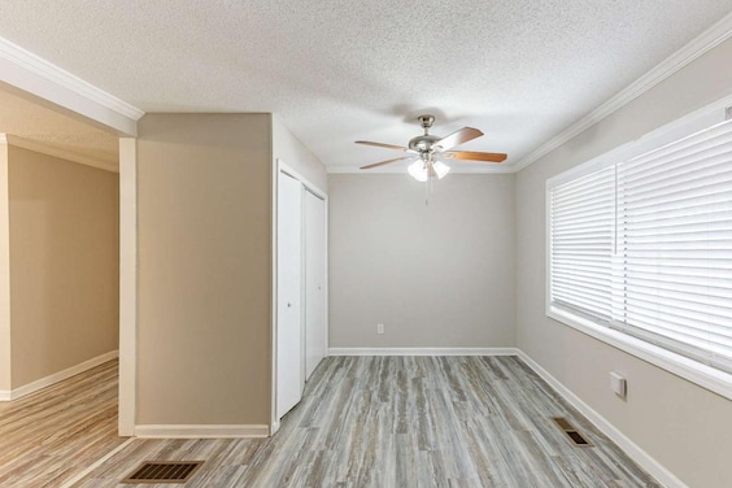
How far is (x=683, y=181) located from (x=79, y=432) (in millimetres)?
4554

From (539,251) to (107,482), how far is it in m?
4.38

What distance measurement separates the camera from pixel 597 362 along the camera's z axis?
2985mm

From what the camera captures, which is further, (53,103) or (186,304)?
(186,304)

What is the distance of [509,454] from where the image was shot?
2.55 metres

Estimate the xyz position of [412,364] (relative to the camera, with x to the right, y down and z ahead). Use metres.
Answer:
(0.58, 1.52, 4.67)

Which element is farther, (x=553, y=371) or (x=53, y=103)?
(x=553, y=371)

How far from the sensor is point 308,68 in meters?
2.25

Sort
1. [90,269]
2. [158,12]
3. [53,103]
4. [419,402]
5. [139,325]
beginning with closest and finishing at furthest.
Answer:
[158,12] < [53,103] < [139,325] < [419,402] < [90,269]

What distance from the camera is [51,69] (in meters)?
2.23

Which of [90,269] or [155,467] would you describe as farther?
[90,269]

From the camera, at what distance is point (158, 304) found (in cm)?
289

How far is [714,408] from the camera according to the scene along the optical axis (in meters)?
1.90

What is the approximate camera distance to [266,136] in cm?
295

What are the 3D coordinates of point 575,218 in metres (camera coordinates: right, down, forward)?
(1.95, -0.23, 3.49)

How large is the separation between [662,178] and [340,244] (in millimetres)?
3502

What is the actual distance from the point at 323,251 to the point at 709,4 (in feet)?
12.9

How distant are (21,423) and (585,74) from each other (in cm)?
500

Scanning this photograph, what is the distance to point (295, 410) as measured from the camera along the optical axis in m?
3.31

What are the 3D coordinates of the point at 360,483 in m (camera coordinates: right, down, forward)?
(-0.04, 1.47, 2.24)

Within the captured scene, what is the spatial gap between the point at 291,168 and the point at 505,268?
3.21 m

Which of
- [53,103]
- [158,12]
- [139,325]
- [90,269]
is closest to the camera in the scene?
[158,12]

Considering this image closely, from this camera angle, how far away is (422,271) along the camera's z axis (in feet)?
16.5
